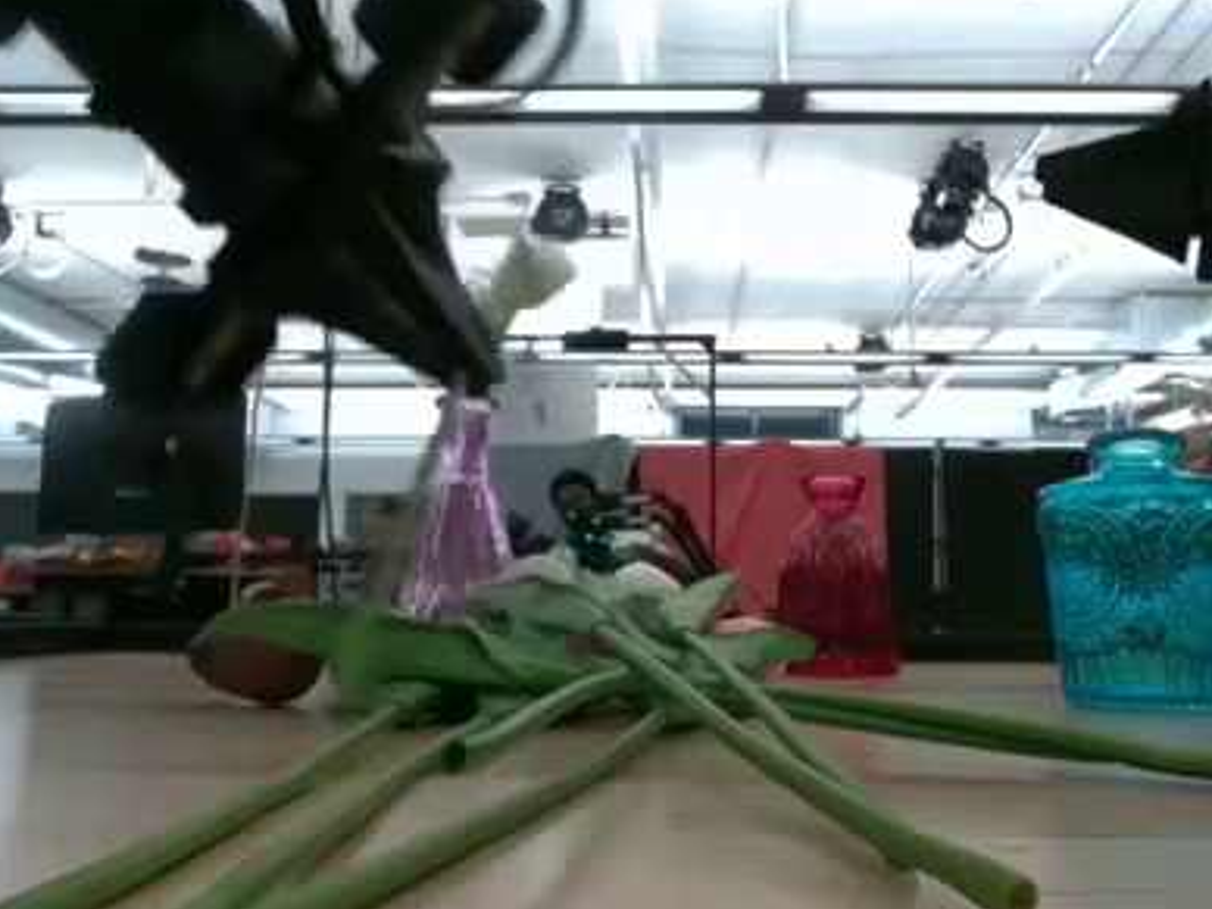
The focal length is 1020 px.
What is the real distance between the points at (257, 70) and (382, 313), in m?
0.081
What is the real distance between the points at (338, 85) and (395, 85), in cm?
4.7
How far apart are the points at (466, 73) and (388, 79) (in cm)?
3.7
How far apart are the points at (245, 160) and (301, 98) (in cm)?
2.7
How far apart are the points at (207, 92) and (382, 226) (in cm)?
6.5
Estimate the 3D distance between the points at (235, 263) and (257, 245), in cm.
1.0
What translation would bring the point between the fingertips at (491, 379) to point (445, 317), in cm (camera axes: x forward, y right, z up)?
-1.6, -1.2, 1.8
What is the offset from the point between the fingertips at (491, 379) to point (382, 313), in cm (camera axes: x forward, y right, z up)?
-1.6, -3.2, 1.9
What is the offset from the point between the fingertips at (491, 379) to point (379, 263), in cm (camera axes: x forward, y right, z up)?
-2.6, -3.0, 3.3
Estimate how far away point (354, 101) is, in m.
0.308
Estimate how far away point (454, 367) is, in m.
0.333
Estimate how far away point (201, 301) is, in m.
0.350
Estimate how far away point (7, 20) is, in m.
0.344
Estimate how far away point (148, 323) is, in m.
0.327
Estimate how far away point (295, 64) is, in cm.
32.0
